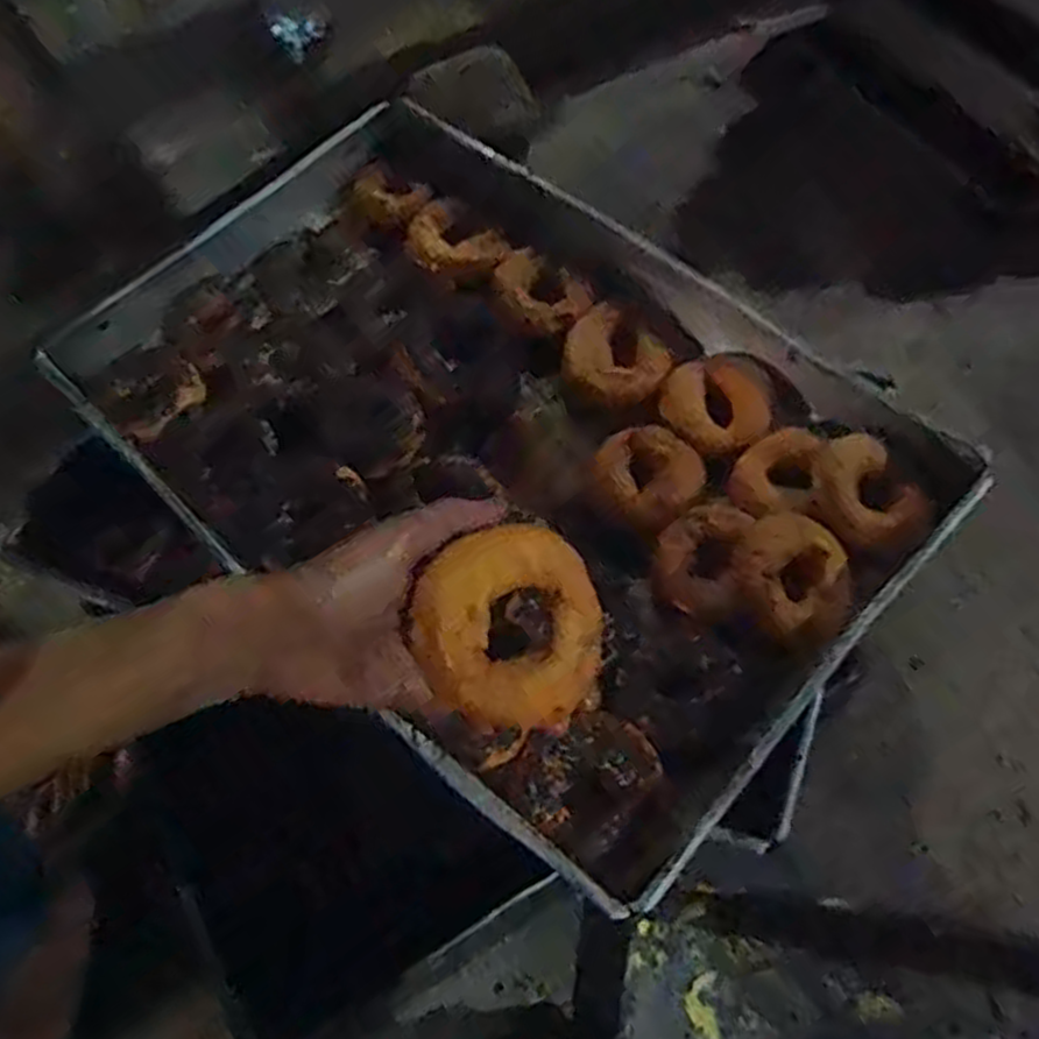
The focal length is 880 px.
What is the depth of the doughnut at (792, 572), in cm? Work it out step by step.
Edges: (794, 511), (794, 649)
Real span ≈ 9.3 cm
Span in the image = 649 − 511 = 138 px
Depth = focal length × real span / span in the image = 880 × 9.3 / 138 = 59.3 cm
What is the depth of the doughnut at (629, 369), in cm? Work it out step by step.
Edges: (570, 327), (653, 393)
Real span ≈ 8.7 cm
Span in the image = √((653 − 570)² + (393 − 327)²) = 106 px
Depth = focal length × real span / span in the image = 880 × 8.7 / 106 = 72.2 cm
